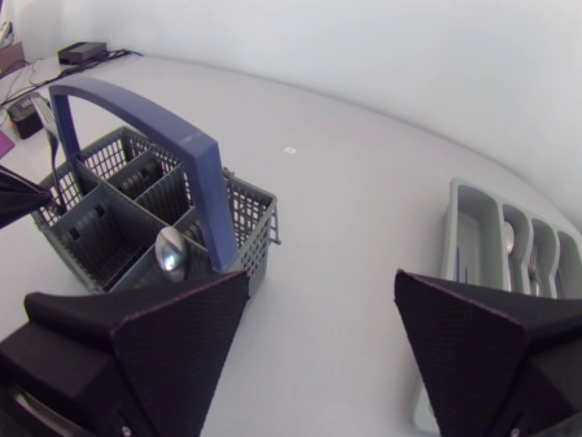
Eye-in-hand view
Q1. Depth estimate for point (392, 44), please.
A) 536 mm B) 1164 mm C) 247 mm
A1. A

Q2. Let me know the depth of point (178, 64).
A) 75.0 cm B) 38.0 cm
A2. A

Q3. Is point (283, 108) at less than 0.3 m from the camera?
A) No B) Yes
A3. A

